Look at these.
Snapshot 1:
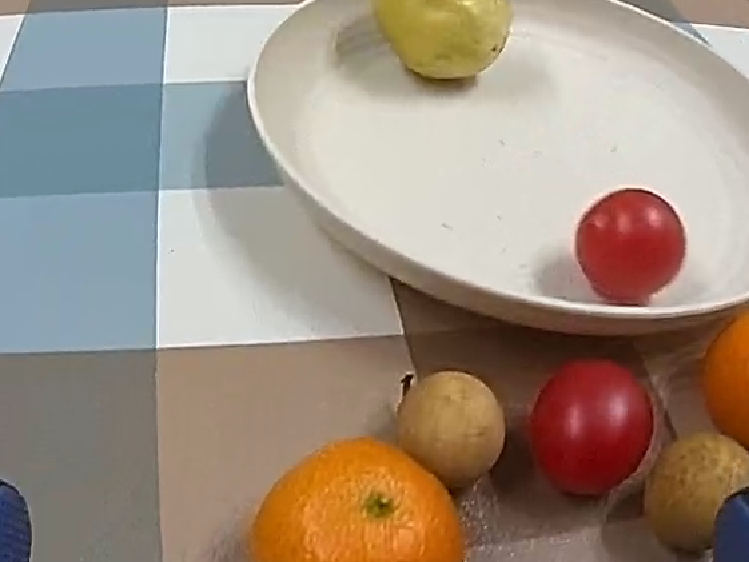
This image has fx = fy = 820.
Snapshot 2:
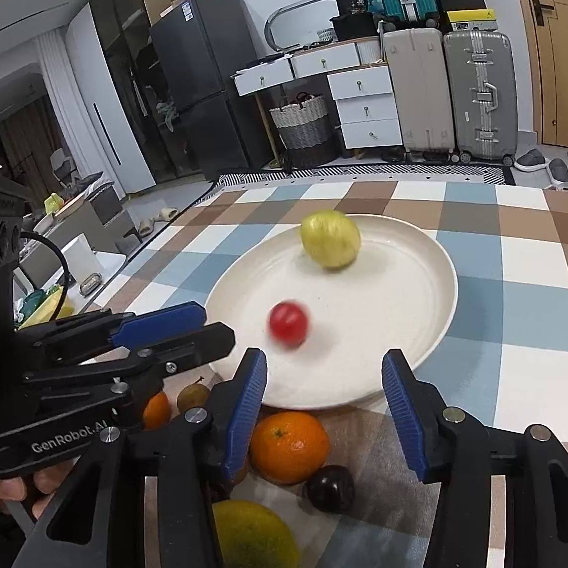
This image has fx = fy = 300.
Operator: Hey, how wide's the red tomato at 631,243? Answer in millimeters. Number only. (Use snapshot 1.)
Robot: 36
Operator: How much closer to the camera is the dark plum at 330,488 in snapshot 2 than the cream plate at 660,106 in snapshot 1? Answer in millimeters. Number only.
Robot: 227
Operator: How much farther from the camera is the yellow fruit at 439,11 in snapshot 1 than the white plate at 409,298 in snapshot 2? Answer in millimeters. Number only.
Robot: 77
